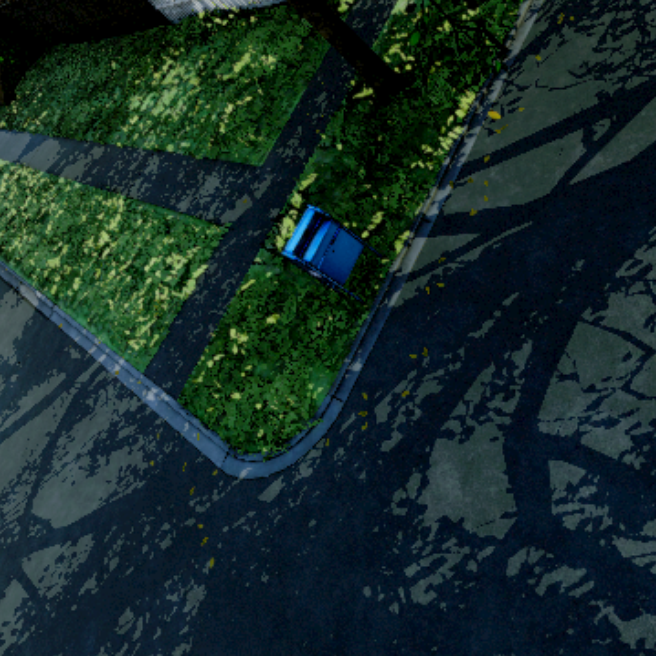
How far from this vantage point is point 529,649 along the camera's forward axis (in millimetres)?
4976

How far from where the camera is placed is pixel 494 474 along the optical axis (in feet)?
18.5

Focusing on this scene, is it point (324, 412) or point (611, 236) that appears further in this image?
point (324, 412)

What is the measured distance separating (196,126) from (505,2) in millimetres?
7242

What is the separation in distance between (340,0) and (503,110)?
5.26 metres

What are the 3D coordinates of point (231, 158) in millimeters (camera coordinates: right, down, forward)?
(-1851, -3348, 11254)

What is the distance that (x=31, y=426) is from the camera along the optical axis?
12.0 metres

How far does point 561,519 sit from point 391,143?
545 cm

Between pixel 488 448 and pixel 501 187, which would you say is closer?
pixel 488 448

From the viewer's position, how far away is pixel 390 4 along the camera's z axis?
385 inches

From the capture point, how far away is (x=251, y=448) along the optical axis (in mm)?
7933

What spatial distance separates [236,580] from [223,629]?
0.47 m

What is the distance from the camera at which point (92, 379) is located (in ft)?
37.2

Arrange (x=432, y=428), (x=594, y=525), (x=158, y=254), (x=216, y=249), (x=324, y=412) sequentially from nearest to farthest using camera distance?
(x=594, y=525) < (x=432, y=428) < (x=324, y=412) < (x=216, y=249) < (x=158, y=254)

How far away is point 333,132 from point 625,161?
194 inches

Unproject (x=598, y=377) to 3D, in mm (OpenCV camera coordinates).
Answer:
(2501, 437, 5272)

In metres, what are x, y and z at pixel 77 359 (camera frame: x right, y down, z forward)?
(-4.69, 0.47, 12.03)

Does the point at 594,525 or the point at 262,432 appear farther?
the point at 262,432

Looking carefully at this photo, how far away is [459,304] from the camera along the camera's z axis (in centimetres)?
659

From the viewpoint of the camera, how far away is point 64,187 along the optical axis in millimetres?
16447

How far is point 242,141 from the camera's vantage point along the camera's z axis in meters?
11.2

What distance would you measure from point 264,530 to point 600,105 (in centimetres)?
630

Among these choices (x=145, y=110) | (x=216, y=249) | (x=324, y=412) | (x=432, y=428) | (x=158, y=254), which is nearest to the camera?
(x=432, y=428)
